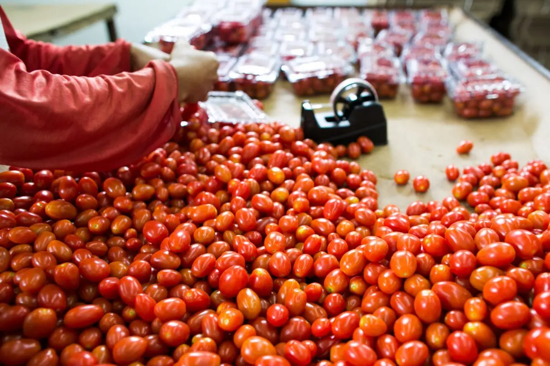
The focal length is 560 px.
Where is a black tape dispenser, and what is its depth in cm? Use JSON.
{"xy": [346, 115], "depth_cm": 92.7}
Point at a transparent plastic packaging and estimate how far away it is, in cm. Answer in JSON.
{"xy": [316, 73], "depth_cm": 109.7}
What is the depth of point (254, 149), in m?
0.840
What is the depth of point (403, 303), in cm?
59.8
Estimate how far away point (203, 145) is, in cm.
88.3
